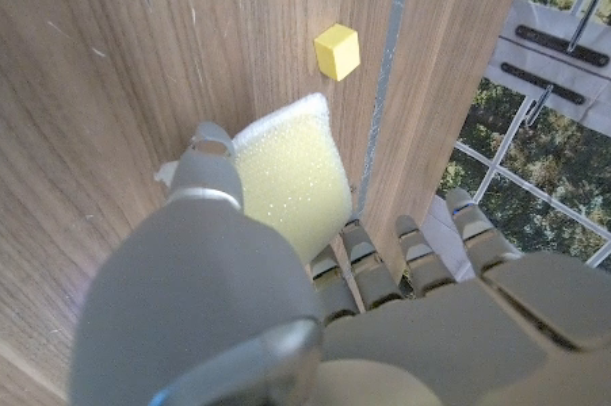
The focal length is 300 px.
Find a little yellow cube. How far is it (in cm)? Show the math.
Position in the image: (339, 49)
Opposite edges: (315, 56), (359, 48)
Apparent size = sqrt((359 - 315)^2 + (56 - 48)^2) = 45 px
Physical size: about 3.5 cm
Depth = focal length * physical size / apparent size = 300 * 3.5 / 45 = 23.3 cm
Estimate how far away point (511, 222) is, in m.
0.550
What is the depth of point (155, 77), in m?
0.177
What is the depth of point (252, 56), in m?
0.210
